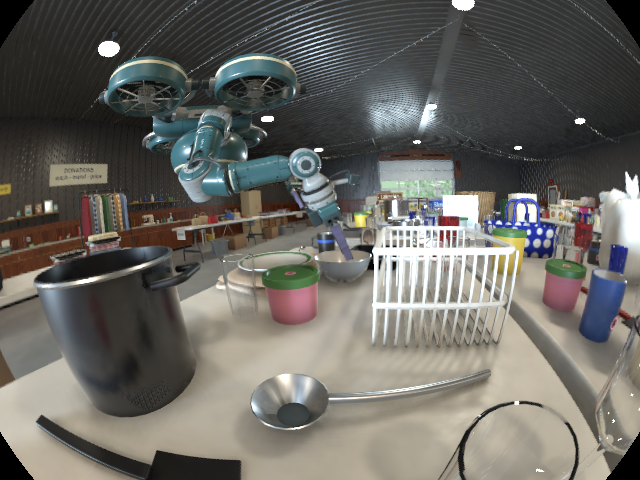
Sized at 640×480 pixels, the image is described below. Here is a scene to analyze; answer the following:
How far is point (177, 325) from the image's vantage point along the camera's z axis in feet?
0.742

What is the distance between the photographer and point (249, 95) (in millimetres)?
528

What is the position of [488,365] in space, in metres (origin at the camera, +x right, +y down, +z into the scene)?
(0.227, 0.169, 0.209)

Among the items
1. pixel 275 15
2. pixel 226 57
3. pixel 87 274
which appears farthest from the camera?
pixel 226 57

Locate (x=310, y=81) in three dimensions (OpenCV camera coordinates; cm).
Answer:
(-24.0, -400.9, 471.0)

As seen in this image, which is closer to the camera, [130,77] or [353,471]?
[353,471]

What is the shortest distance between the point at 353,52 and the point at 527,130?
26.672 feet

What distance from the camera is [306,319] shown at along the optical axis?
1.306ft

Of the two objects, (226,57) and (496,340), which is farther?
(226,57)

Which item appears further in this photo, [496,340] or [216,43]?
[216,43]

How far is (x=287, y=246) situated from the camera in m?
5.497

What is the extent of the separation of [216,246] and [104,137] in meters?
4.446

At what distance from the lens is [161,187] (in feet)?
18.232

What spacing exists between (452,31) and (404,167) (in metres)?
11.323

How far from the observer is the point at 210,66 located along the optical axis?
3.252 metres

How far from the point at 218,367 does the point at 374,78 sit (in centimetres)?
651.1

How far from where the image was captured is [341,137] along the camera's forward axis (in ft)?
32.279

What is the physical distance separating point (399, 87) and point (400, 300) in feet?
23.204

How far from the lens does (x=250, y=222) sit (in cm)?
590.6

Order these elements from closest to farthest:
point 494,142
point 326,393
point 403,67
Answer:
point 326,393
point 403,67
point 494,142

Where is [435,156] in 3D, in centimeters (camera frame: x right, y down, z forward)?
(756.2, -546.7, 1269.8)

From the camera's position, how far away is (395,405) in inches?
7.43

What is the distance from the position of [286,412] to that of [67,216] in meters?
6.340
